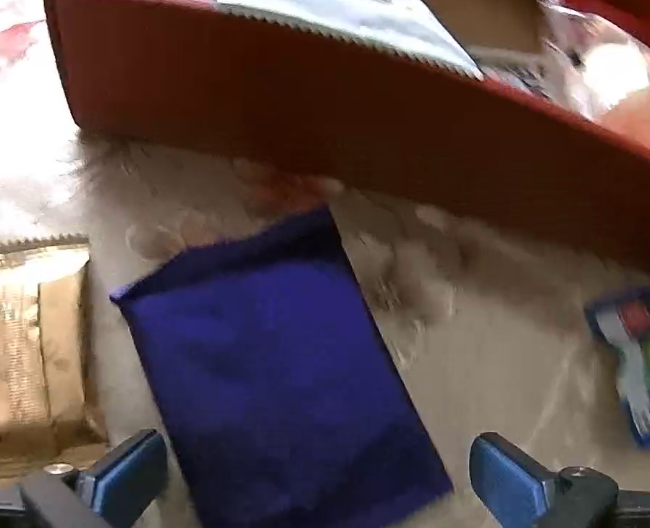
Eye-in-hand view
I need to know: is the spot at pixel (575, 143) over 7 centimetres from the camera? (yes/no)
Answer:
Yes.
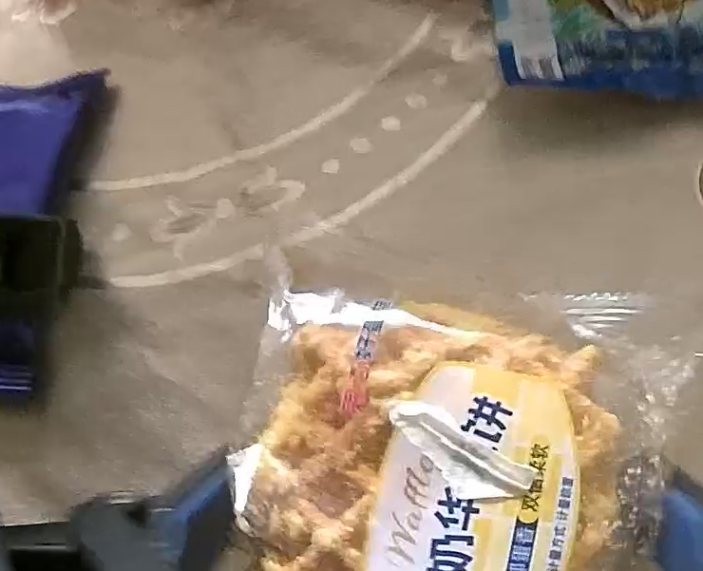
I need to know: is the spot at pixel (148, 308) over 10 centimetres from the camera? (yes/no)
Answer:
Yes.
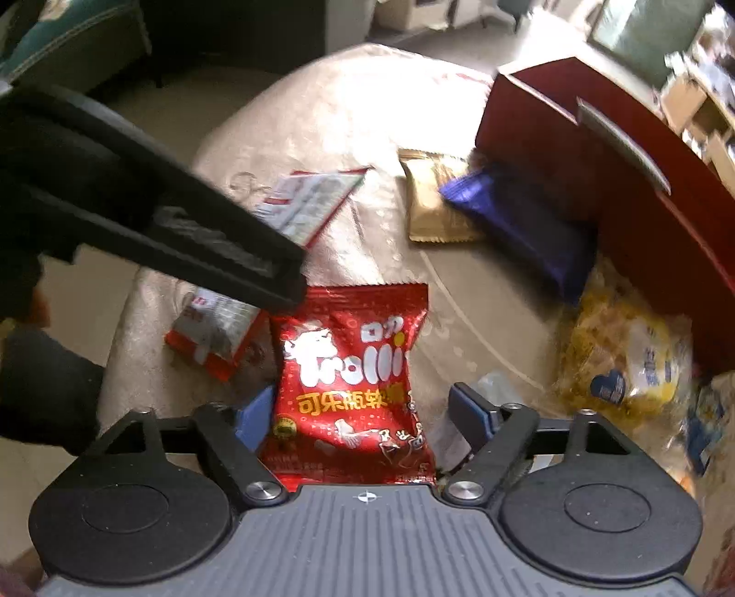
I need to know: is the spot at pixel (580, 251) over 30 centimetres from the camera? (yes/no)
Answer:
No.
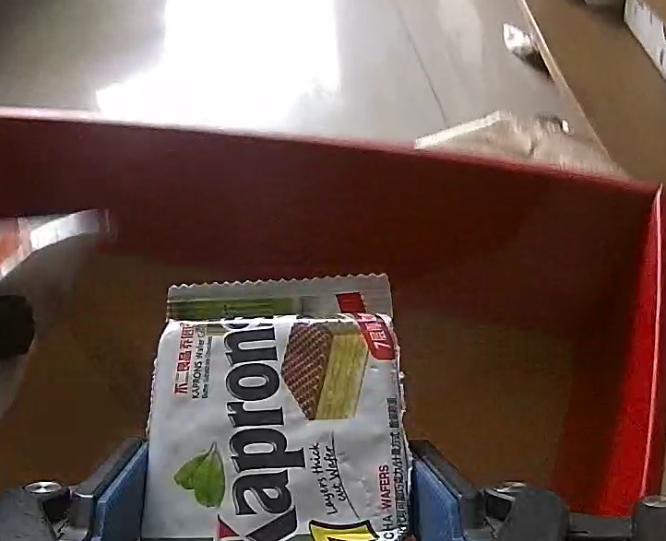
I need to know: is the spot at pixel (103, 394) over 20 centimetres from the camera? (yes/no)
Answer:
Yes.
